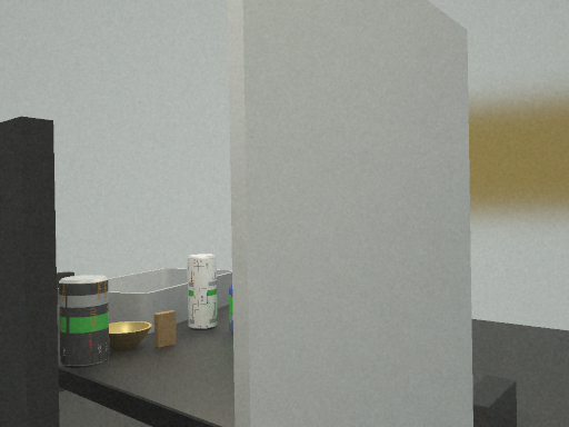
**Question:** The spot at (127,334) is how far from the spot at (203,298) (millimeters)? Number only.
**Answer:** 174

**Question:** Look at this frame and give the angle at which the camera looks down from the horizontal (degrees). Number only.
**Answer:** 0

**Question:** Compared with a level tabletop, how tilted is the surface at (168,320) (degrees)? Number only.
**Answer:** 90

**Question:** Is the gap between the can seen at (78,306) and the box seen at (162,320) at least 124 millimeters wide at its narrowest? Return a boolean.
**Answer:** False

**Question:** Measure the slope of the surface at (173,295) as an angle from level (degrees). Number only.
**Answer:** 90

